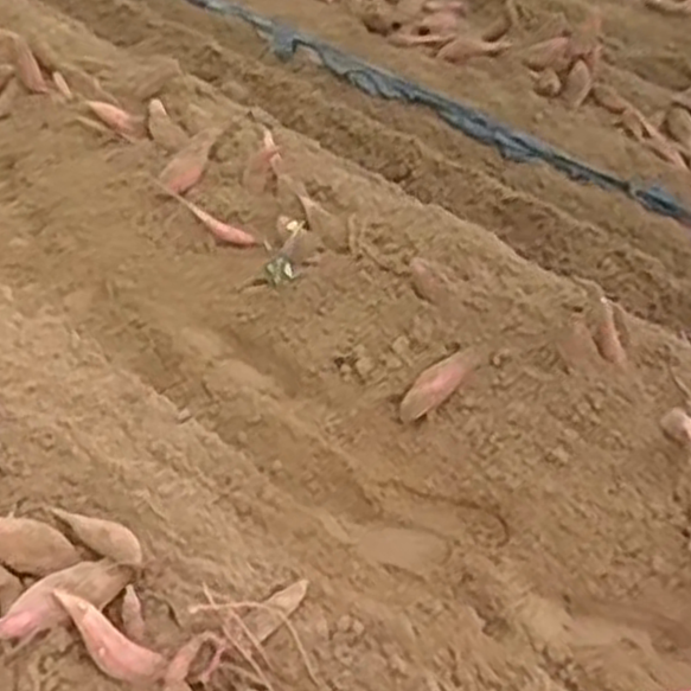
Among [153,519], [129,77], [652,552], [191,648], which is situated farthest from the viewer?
[129,77]

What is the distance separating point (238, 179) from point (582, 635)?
3.930ft

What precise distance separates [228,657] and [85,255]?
111.6 centimetres

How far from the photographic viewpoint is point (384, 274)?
198.6cm

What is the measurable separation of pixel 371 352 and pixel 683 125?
46.31 inches

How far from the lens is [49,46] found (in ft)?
8.14

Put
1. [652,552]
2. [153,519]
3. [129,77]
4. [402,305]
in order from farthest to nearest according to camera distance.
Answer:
[129,77]
[402,305]
[652,552]
[153,519]

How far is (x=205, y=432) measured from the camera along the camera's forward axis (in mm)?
1784

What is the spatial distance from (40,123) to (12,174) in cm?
15.0

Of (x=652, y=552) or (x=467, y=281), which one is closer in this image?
(x=652, y=552)

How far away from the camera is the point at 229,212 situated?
2095 millimetres

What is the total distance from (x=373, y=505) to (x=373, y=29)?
5.124 feet

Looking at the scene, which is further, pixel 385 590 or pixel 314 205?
pixel 314 205

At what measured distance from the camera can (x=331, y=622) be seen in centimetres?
145.6

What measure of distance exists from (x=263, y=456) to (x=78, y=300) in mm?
616

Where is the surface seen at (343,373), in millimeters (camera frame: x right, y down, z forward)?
(-5, 57, 1908)

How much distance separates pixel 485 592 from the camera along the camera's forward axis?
1.62 m

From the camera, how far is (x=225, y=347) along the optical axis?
78.01 inches

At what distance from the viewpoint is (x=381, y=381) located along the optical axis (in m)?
1.90

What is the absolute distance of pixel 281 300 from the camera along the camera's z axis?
200.1cm

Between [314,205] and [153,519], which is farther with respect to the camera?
[314,205]

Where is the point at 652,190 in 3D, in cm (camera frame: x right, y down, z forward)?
(78.6, -39.8, 237.8)

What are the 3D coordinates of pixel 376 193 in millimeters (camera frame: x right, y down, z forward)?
(73, -362, 2222)
